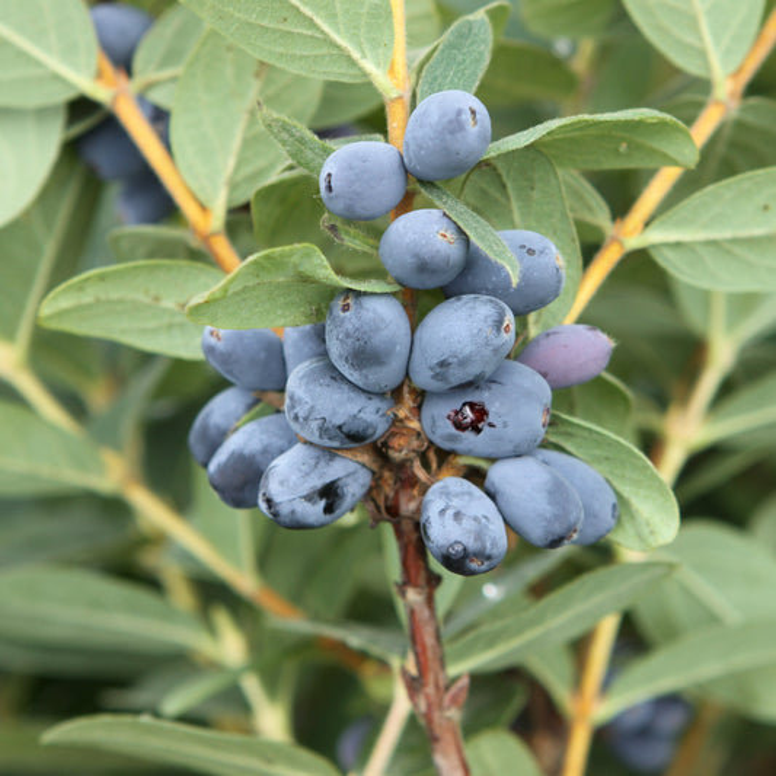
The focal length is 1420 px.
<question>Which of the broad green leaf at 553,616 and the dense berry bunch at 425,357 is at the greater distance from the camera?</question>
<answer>Of the broad green leaf at 553,616 and the dense berry bunch at 425,357, the camera is farther from the broad green leaf.</answer>
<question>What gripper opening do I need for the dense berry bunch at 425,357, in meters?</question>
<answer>The true width of the dense berry bunch at 425,357 is 0.058 m.</answer>
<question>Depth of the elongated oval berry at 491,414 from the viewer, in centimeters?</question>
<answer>The camera sees the elongated oval berry at 491,414 at a depth of 18.1 cm.</answer>
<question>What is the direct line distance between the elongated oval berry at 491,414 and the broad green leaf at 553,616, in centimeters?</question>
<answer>Measured in 3D, the distance from the elongated oval berry at 491,414 to the broad green leaf at 553,616 is 5.7 cm.</answer>
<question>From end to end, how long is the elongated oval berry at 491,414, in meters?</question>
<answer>Physically, the elongated oval berry at 491,414 is about 0.017 m in length.</answer>
